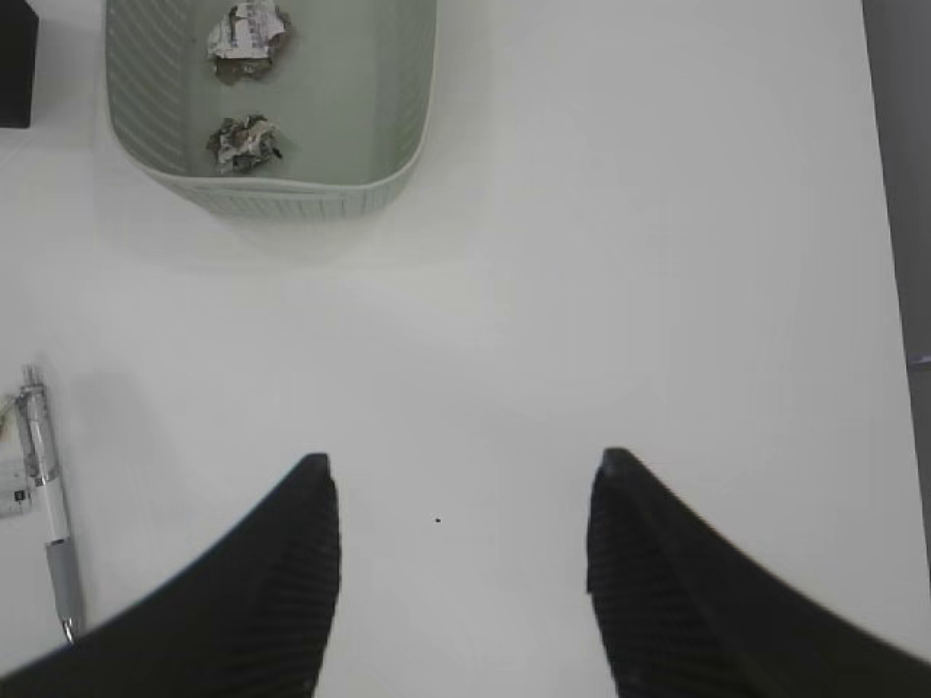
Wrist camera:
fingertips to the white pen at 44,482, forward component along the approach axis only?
22.0 cm

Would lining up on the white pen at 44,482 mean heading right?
no

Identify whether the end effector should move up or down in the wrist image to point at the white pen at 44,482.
down

